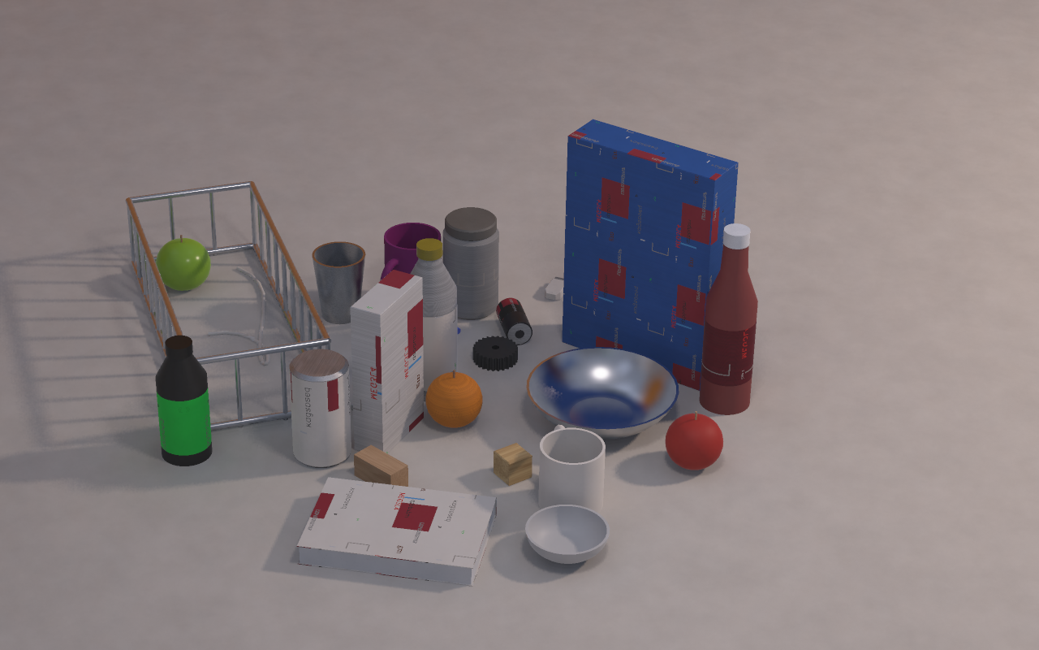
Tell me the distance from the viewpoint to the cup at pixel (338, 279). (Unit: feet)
8.9
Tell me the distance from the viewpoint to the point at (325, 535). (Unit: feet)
7.7
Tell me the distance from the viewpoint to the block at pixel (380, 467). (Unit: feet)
8.0
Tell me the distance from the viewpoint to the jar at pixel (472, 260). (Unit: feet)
9.0
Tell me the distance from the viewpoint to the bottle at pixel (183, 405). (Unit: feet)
8.1
